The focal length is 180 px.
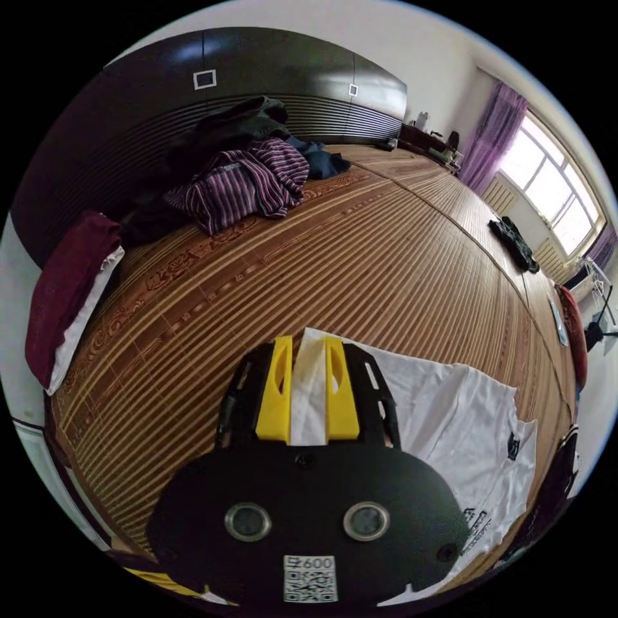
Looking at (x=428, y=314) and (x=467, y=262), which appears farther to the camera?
(x=467, y=262)

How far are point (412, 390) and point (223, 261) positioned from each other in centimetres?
42.6

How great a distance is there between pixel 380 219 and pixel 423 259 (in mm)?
163

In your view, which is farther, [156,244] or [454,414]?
[156,244]

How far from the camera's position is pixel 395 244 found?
0.412m

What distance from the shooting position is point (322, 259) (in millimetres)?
359

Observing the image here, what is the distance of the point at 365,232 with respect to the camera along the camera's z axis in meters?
0.414

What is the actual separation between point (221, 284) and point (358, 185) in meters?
0.570

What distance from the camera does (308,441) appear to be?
0.217 meters

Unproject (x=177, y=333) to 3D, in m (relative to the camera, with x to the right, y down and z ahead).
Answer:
(-0.226, 0.028, 0.261)

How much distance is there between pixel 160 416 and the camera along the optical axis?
0.201m

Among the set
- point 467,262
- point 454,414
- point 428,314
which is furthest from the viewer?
point 467,262

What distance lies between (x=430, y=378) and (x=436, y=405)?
0.052 metres

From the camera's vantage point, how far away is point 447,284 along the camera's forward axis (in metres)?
0.380

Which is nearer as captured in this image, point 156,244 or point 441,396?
point 441,396

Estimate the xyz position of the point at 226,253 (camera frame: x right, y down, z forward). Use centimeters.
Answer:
(-17.1, -12.9, 33.8)

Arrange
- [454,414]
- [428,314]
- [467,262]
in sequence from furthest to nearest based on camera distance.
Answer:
[467,262] > [428,314] > [454,414]

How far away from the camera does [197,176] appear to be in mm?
328

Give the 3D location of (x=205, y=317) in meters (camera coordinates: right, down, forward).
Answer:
(-0.178, 0.000, 0.280)

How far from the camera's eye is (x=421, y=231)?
1.510 feet

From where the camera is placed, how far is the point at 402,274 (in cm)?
37.1

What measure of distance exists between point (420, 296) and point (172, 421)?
0.519 m

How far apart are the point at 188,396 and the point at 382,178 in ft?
3.070
